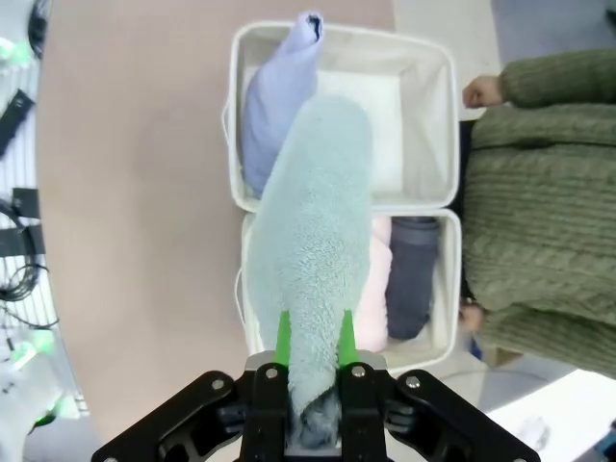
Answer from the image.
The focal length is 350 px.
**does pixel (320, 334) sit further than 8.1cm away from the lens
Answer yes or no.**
yes

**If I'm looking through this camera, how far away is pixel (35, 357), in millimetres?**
That's 564mm.

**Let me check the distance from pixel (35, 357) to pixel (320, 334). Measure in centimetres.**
The distance is about 78.1cm.

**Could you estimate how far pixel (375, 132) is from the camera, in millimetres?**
It's 521mm away.

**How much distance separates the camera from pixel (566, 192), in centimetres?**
Close to 33.9cm.

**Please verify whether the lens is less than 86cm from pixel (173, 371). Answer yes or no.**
yes

